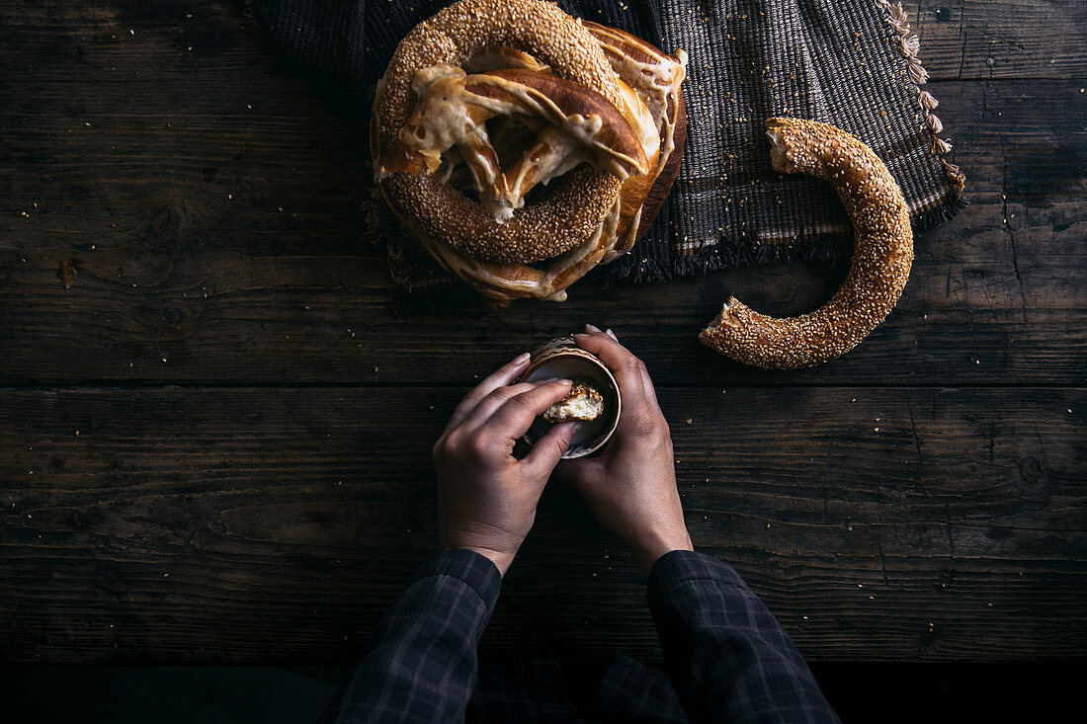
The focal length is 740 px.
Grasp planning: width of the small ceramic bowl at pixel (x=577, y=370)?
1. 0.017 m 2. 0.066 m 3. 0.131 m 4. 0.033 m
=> 2. 0.066 m
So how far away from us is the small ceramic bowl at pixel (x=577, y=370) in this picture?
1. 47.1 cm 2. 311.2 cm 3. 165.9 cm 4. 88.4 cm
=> 1. 47.1 cm
